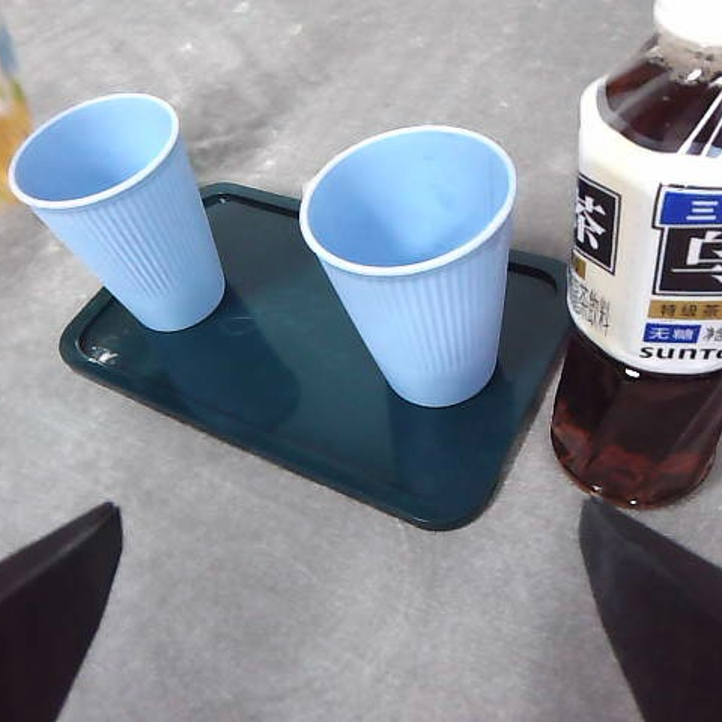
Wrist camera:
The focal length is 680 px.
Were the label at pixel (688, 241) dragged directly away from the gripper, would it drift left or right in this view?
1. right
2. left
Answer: 1.
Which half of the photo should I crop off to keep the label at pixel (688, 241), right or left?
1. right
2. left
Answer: 2.
